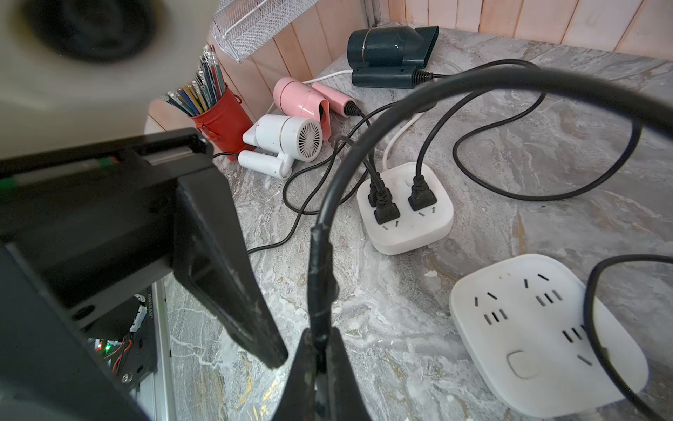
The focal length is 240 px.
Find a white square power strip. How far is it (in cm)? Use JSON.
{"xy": [419, 227], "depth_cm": 25.3}
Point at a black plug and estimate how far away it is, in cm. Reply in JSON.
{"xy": [421, 198], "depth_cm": 25.8}
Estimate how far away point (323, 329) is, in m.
0.082
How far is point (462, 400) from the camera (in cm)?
19.7
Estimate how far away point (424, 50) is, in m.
0.397
